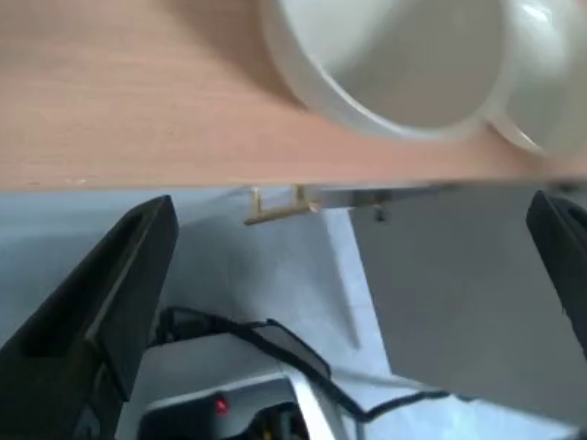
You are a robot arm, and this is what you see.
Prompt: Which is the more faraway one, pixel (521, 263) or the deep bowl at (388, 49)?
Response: Pixel (521, 263).

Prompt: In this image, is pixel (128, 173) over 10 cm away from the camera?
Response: Yes.

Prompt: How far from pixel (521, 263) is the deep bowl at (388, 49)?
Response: 51.2 cm.

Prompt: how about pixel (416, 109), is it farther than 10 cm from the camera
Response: Yes.

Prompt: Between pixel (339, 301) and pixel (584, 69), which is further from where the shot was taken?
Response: Pixel (339, 301).

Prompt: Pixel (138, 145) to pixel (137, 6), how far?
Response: 6.6 cm.

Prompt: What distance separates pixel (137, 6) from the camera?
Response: 22.4 cm.

